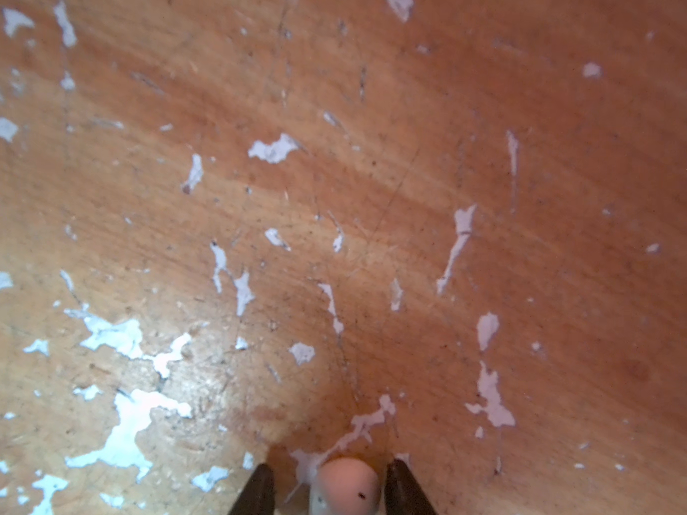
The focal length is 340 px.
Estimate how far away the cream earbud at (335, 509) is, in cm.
9.8
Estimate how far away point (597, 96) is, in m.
0.09
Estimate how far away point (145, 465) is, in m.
0.10
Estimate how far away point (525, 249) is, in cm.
9.1
